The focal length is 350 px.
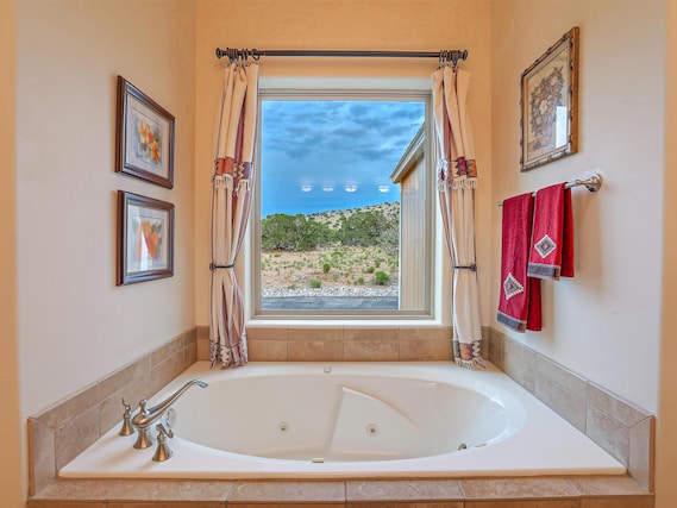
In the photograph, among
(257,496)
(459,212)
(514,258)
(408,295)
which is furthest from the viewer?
(408,295)

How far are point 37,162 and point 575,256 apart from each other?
6.04ft

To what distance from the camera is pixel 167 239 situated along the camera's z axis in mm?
1741

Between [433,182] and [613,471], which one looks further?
[433,182]

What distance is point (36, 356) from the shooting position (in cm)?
102

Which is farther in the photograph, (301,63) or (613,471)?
(301,63)

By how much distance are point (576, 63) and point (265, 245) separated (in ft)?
6.18

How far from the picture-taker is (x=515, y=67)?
5.86ft

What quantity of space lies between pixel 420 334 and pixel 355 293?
0.52 meters

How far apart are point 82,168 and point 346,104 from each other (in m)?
1.65

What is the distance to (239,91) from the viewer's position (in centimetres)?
197

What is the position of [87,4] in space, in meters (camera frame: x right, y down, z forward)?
(-0.88, -0.87, 1.23)

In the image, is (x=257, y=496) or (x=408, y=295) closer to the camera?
(x=257, y=496)

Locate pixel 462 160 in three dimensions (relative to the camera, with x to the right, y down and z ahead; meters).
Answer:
(0.70, -0.53, 1.95)

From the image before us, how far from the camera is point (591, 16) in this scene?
126 centimetres

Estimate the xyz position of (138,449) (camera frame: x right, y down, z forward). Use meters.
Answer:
(-0.69, 0.68, 1.21)

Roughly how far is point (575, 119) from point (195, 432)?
2.11m

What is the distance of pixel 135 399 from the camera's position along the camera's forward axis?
148cm

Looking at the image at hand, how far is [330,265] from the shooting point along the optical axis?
2411 mm

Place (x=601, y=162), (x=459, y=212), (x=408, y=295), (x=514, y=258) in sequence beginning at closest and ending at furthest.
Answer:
(x=601, y=162)
(x=514, y=258)
(x=459, y=212)
(x=408, y=295)

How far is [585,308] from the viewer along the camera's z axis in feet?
4.21

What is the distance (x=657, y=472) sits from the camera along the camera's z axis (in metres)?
1.01

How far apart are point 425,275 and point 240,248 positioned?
121 centimetres
